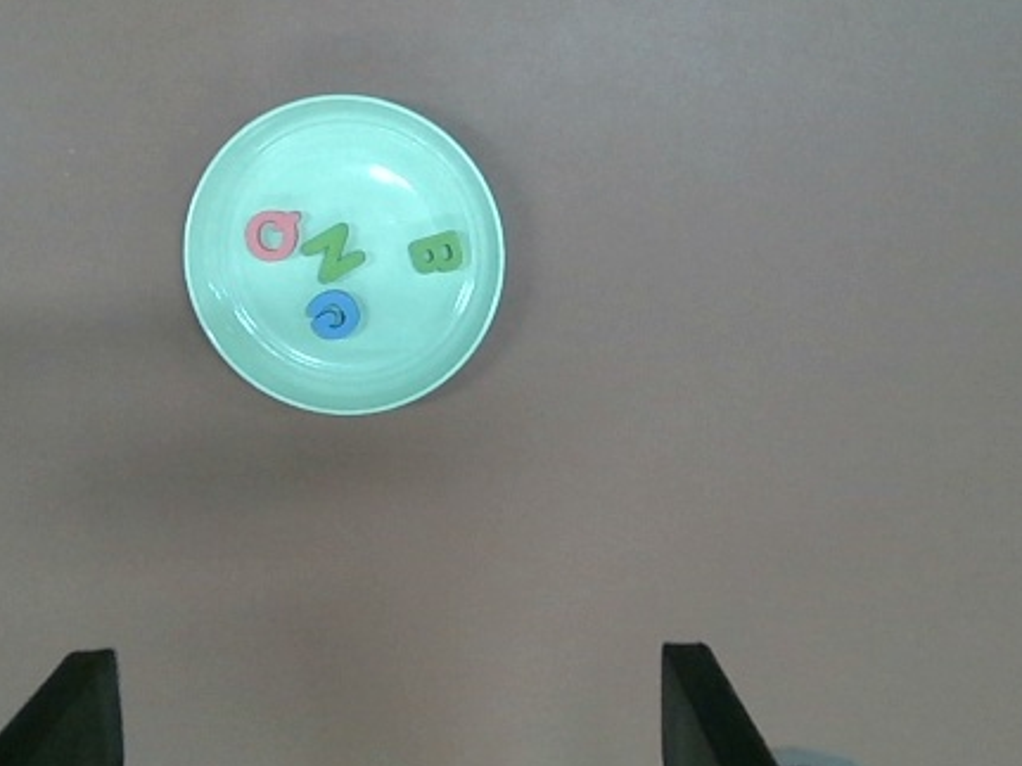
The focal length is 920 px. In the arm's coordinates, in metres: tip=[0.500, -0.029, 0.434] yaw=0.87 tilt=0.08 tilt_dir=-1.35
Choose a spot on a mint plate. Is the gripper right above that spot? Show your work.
Mint plate: pixel (243, 347)
Spot straight below the gripper: (458, 303)
Error right in the image ≈ -0.137 m
Error up in the image ≈ -0.025 m
Image right, in the arm's axes = (cos(yaw), sin(yaw)) = (cos(0.87), sin(0.87)) = (0.645, 0.764)
Image up, in the arm's axes = (-sin(yaw), cos(yaw)) = (-0.764, 0.645)
Move = error right × image right + error up × image up = -0.137 × (0.645, 0.764) + (-0.025) × (-0.764, 0.645) = (-0.069, -0.121) m
Target = tip + move = (0.500, -0.029) + (-0.069, -0.121) = (0.431, -0.150) m
Length of the move = √((-0.069)² + (-0.121)²) = 0.139 m
Lined up (within 0.02 m)? 0.139 ≥ 0.02, so no
